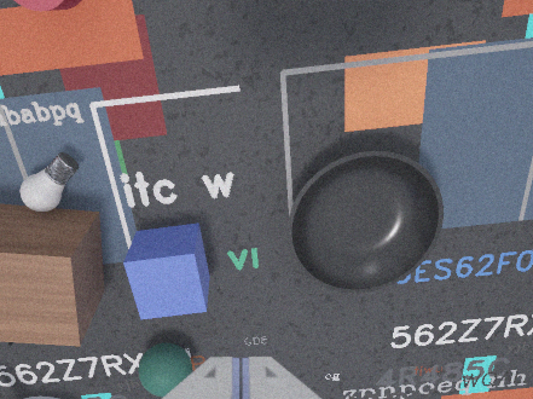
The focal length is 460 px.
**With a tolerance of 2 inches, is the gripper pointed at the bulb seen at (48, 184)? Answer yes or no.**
no

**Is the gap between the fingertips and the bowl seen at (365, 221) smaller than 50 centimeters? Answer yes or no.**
yes

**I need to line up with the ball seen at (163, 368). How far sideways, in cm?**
5.5 centimeters to the left

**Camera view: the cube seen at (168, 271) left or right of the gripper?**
left

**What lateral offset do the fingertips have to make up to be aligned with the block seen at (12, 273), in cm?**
12.5 centimeters to the left

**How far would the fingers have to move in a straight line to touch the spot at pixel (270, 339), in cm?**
25.9 centimeters

